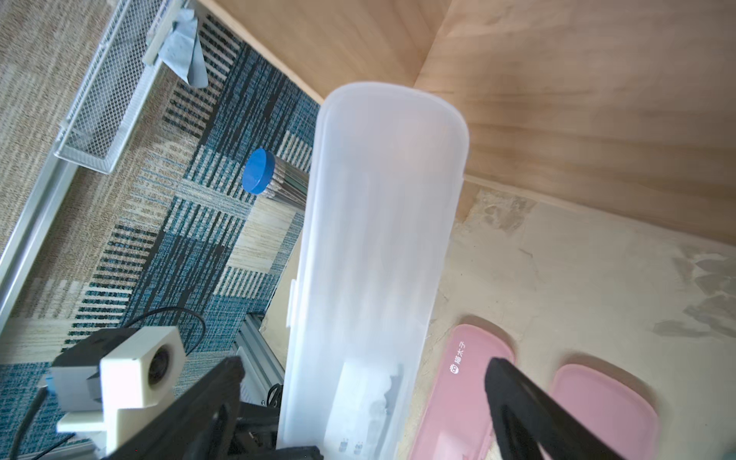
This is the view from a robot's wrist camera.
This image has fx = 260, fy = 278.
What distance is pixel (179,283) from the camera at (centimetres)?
It's about 54.3 cm away.

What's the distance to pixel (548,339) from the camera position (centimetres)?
Pixel (548,339) sits about 29.3 cm away.

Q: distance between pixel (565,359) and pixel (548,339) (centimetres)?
It's about 2.2 cm.

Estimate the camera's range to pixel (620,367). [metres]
Maybe 0.253 m.

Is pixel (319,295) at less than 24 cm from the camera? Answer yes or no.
yes

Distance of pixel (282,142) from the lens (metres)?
Depth: 0.585 m.

